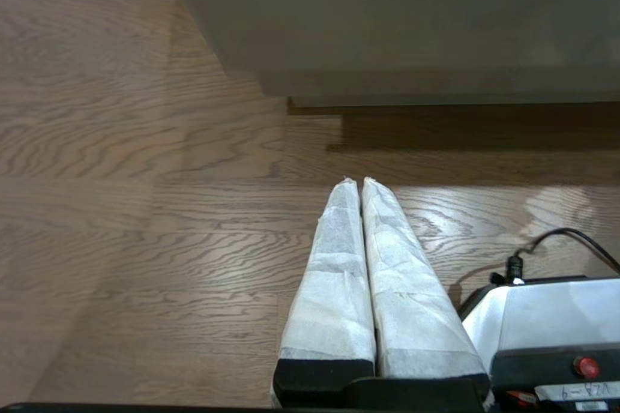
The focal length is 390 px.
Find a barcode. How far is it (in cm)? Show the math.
Location: (586, 406)
Edge pixels: (576, 406), (607, 405)
Apparent span = sqrt((607 - 576)**2 + (406 - 405)**2) = 31 px
Actual span ~ 4.3 cm
Distance from the camera = focal length * actual span / apparent span = 390 * 4.3 / 31 = 54.1 cm
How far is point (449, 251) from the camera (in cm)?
84.2
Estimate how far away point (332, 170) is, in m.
0.894
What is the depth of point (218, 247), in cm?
86.6
